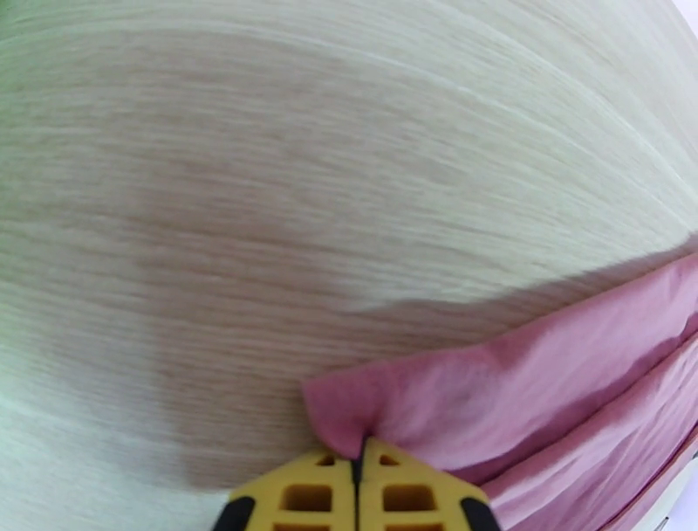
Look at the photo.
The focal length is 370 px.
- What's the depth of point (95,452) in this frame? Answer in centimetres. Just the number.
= 7.1
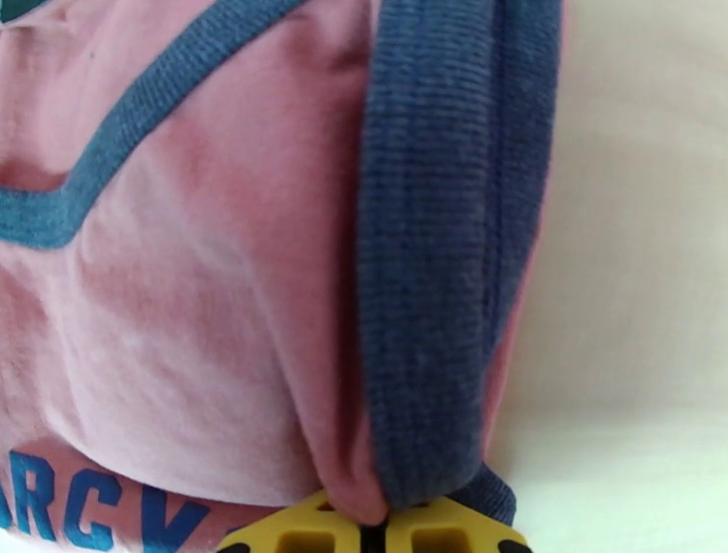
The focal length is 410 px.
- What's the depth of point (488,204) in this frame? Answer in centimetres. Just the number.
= 6.7
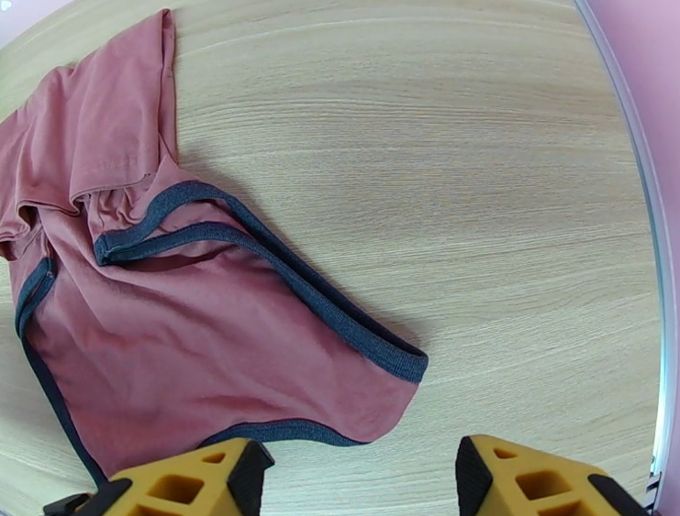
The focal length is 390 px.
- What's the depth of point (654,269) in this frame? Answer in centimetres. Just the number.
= 25.3
